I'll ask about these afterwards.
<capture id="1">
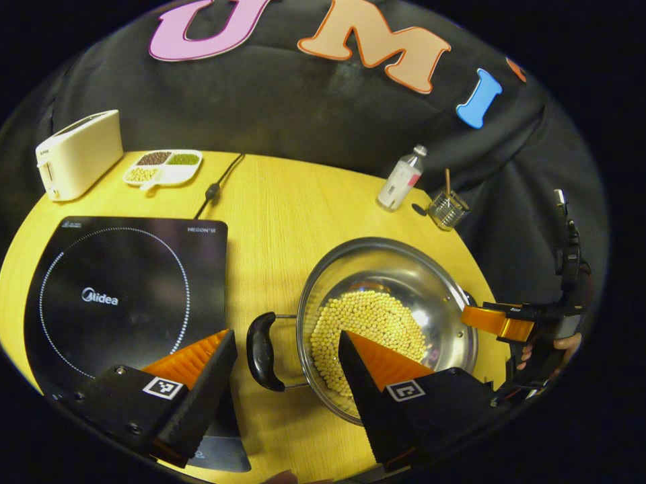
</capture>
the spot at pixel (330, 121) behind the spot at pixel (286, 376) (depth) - 246 millimeters
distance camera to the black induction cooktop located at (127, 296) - 134 millimeters
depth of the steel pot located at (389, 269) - 292 millimeters
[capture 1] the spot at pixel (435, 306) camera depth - 281 millimeters
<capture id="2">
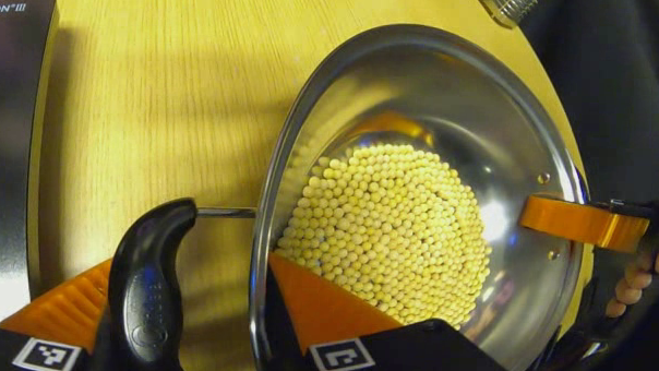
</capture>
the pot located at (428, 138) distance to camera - 243 millimeters
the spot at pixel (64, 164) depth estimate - 134 millimeters
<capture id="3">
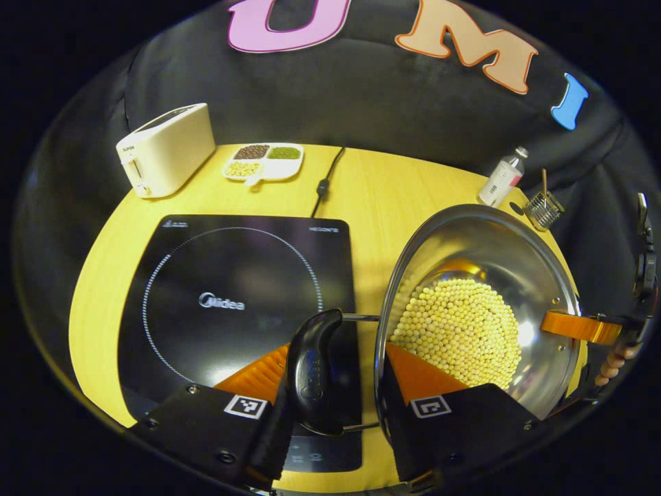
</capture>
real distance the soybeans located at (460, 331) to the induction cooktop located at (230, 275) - 235 millimeters
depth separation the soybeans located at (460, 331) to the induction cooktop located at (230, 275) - 48 millimeters
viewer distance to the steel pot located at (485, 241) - 172 millimeters
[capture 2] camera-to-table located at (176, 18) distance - 185 millimeters
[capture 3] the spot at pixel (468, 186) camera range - 447 millimeters
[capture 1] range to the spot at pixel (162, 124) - 340 millimeters
